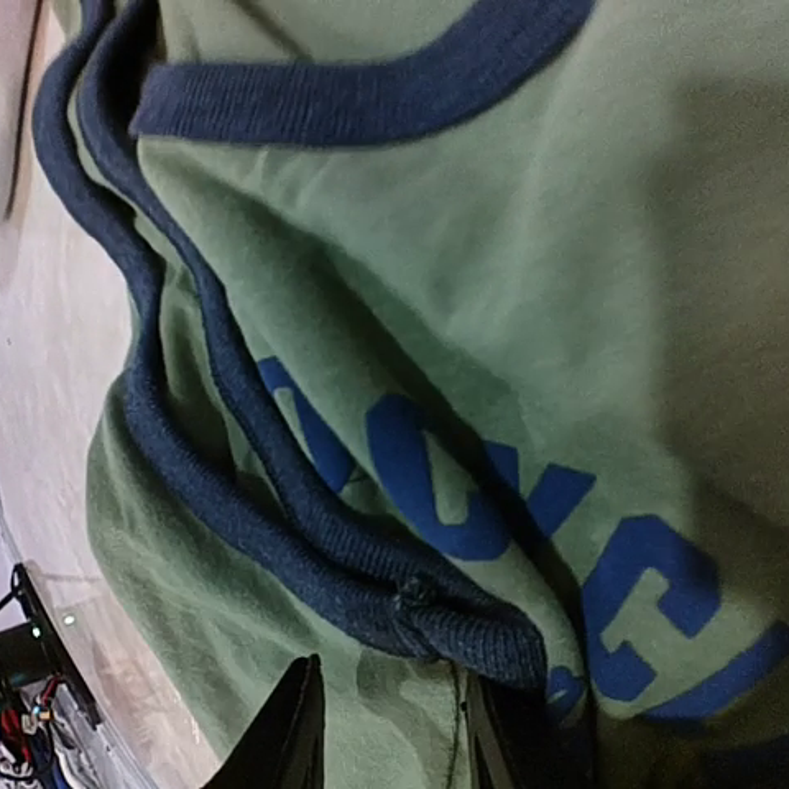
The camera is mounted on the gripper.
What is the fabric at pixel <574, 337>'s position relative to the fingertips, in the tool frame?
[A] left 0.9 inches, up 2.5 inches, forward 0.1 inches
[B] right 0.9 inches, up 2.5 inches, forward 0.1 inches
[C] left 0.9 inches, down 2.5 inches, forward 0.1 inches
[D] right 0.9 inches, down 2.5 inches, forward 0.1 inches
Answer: [B] right 0.9 inches, up 2.5 inches, forward 0.1 inches
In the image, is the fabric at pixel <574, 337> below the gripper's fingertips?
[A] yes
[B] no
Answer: [B] no
